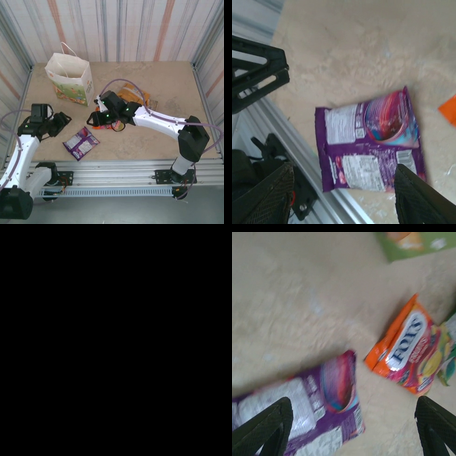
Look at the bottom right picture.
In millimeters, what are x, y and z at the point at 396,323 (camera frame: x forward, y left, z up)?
(273, -80, 31)

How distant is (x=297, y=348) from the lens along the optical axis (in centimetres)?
21.2

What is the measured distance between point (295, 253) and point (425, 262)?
22.9 centimetres

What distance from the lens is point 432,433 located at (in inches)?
3.15

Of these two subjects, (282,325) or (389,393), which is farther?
(389,393)

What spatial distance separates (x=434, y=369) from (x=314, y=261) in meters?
0.26

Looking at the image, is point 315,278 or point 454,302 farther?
point 454,302

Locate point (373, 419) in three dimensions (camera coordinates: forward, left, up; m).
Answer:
(0.301, -0.049, -0.126)

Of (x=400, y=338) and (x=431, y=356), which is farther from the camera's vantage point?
(x=431, y=356)

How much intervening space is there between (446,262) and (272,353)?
355mm

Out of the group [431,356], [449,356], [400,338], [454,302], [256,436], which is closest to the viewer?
[256,436]

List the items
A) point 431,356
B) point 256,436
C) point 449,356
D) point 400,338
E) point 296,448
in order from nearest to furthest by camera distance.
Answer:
point 256,436
point 296,448
point 400,338
point 431,356
point 449,356

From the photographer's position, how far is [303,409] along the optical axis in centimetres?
19.2

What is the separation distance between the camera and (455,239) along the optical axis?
0.590 feet

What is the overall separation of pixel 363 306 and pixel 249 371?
0.16 m

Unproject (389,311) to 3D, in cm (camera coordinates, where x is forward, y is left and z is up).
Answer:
(28.1, -7.1, 5.1)

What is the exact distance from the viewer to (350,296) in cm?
23.8

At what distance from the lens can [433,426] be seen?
76 millimetres

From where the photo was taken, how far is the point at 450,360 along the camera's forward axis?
36.4cm

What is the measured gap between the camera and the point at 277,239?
182 millimetres

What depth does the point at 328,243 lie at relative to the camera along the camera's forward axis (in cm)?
21.1

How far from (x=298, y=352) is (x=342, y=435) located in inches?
4.72

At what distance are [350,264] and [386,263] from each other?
0.214ft
